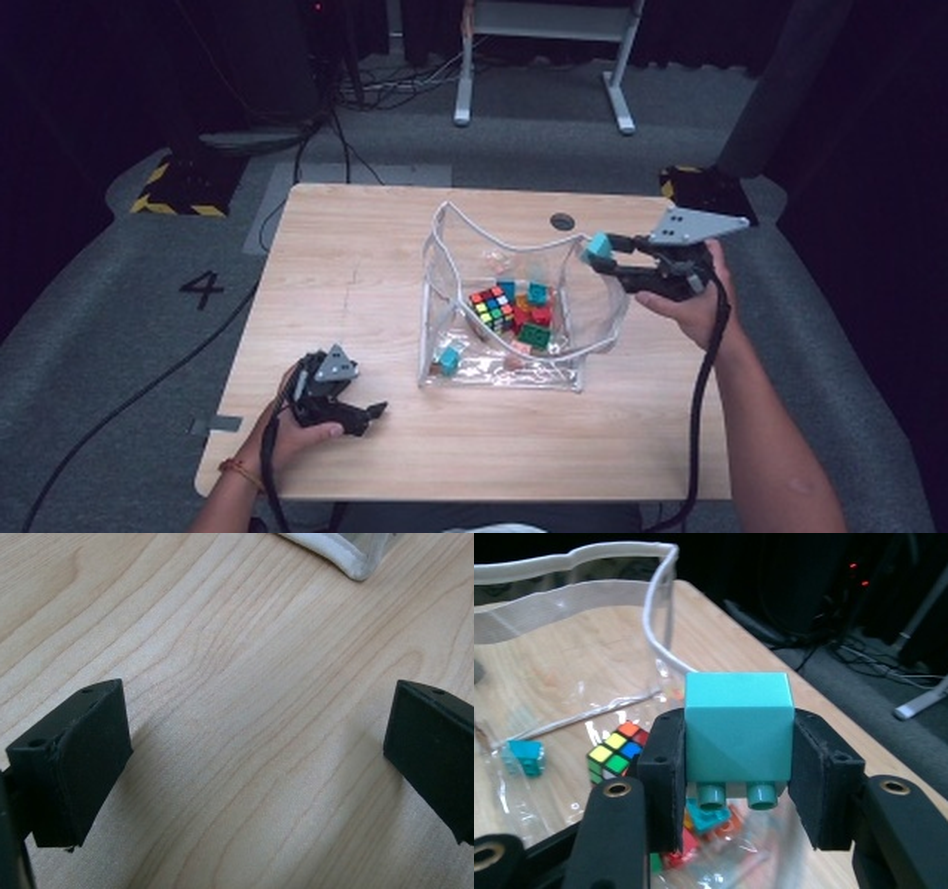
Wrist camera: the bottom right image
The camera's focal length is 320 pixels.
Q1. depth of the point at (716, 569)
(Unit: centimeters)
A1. 164.7 cm.

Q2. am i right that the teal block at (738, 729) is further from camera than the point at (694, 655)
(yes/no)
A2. No.

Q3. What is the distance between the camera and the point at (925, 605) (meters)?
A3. 1.883 m.

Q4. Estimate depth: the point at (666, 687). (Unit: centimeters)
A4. 44.2 cm.

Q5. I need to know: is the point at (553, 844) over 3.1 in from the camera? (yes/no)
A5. No.

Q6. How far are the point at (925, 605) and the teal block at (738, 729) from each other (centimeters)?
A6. 227.1 cm.

